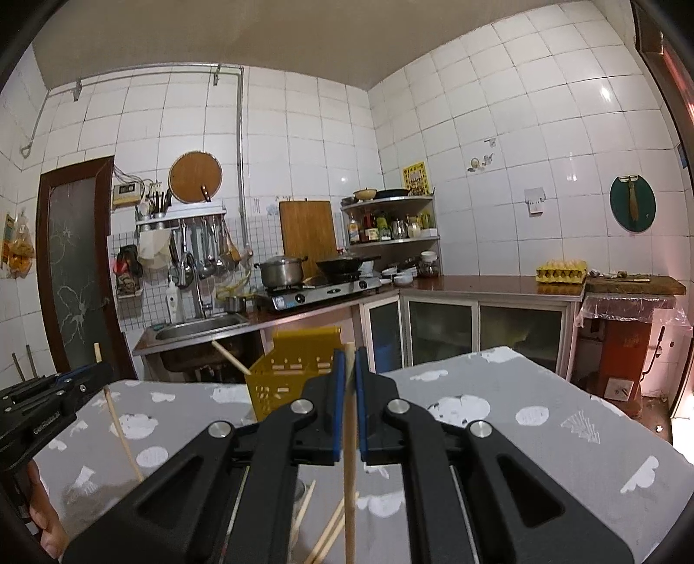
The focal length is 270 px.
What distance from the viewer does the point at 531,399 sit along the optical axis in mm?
341

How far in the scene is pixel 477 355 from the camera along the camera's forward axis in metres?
0.553

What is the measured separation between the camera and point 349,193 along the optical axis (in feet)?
7.078

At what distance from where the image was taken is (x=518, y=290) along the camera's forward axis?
1.101m

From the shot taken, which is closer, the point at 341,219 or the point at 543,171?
the point at 543,171

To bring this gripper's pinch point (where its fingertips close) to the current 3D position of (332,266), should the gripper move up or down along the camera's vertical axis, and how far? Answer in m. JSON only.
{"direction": "up", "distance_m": 0.150}

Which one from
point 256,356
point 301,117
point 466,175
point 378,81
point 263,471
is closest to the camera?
point 263,471

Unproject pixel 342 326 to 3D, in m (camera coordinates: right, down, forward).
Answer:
(-0.029, 0.233, 1.500)

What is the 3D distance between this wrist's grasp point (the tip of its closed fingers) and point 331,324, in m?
1.337

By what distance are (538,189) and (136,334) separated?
8.717 feet

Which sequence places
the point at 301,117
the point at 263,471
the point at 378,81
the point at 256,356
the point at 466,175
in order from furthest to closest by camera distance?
the point at 378,81
the point at 301,117
the point at 466,175
the point at 256,356
the point at 263,471

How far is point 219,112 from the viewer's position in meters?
1.469

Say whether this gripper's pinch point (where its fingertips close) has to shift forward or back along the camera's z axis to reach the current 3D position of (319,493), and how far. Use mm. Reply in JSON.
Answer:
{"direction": "forward", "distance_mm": 115}

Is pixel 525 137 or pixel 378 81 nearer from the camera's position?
pixel 525 137

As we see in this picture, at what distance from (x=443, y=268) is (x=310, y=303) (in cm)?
116.0

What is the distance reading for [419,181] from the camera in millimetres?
2061

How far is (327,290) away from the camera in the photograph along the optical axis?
4.766 ft

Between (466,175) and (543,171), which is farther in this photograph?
(466,175)

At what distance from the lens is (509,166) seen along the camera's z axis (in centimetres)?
141.6

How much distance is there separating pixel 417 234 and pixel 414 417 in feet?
6.570

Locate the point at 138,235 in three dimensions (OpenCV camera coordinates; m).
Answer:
(-1.219, -0.287, 1.186)

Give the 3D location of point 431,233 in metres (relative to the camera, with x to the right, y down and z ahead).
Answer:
(0.641, -0.396, 1.968)

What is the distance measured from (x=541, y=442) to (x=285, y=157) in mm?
2082

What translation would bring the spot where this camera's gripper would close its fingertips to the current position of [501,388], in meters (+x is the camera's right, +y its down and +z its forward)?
(0.276, 0.151, 0.271)

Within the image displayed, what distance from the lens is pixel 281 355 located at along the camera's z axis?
39.7cm

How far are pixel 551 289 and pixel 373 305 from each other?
99.7 cm

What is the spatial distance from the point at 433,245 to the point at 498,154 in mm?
904
